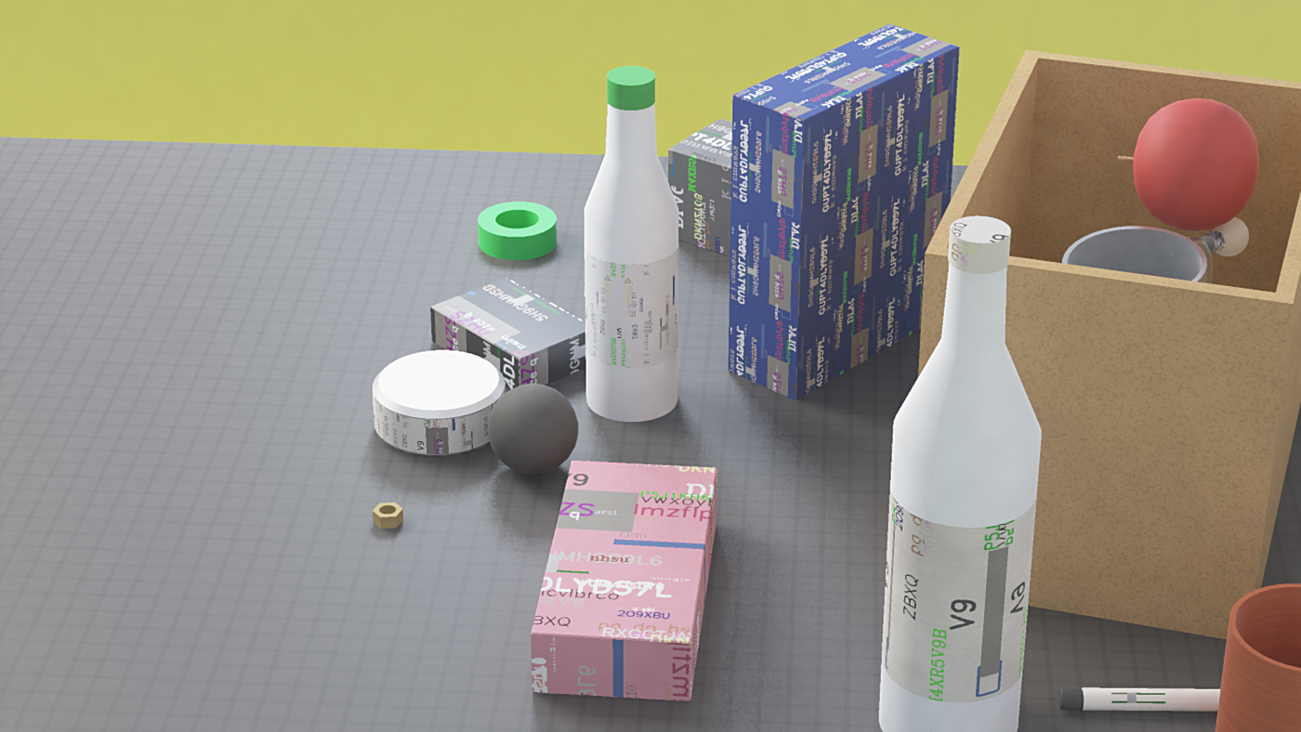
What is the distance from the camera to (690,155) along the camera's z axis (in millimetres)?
1995

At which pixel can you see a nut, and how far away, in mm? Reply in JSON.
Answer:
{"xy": [387, 515], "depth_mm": 1693}

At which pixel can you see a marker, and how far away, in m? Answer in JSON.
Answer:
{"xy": [1138, 699], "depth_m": 1.527}

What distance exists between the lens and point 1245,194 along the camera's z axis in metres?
1.67

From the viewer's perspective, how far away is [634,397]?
1.80m

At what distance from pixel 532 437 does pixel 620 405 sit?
0.340 feet

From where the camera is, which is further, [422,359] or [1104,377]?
[422,359]

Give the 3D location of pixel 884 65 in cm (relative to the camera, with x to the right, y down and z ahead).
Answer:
(15.2, -19.5, 180.6)

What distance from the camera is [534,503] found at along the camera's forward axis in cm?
172.1

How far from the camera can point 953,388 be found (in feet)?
4.59

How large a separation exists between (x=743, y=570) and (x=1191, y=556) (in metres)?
0.26

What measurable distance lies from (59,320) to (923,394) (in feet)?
2.47

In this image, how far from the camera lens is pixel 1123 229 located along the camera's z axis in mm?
1665

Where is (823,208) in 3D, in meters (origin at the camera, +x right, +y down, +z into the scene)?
(0.111, -0.101, 1.780)

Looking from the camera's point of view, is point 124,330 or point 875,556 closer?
point 875,556

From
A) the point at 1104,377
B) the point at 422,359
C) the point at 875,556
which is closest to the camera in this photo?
the point at 1104,377

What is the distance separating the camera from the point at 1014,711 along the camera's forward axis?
59.00 inches

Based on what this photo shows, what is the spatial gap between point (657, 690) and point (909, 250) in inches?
17.88

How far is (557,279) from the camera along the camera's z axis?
198.2cm
